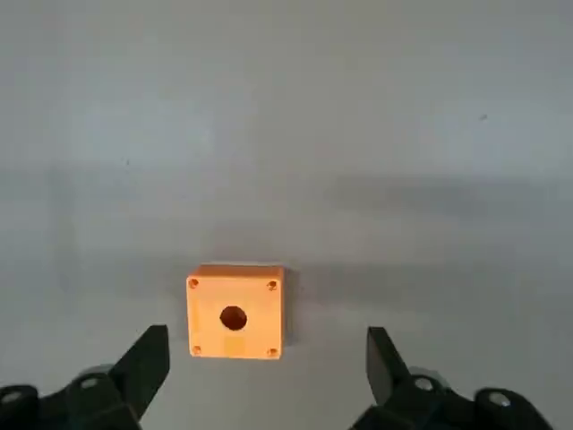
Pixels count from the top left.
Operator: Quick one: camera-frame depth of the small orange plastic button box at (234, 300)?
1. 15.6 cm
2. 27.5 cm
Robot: 2
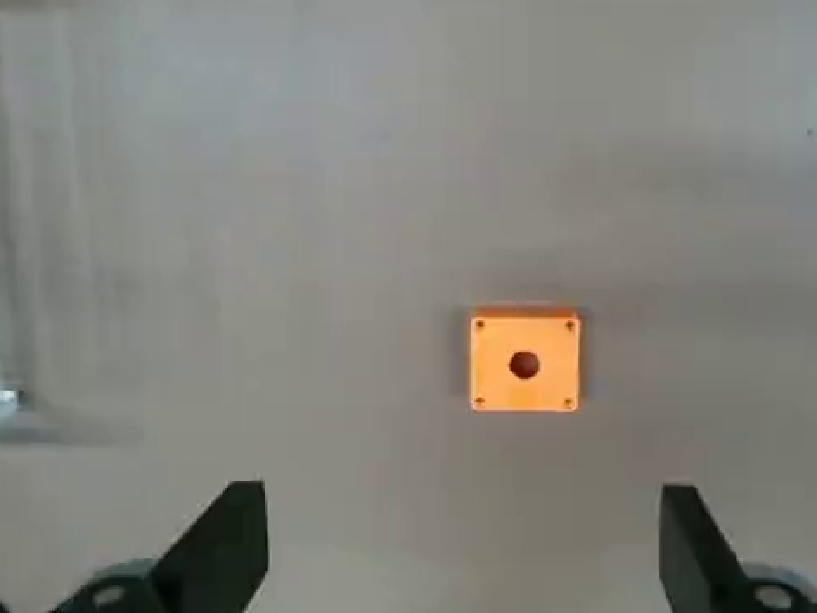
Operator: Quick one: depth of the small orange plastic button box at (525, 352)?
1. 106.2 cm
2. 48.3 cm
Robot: 2
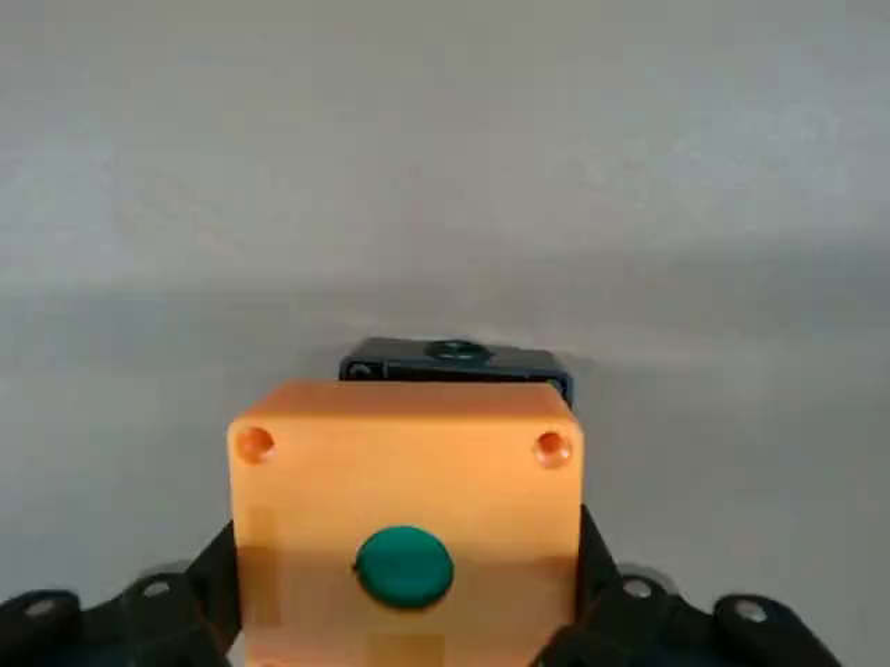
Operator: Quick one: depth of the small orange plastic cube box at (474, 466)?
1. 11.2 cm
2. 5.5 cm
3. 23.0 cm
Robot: 1
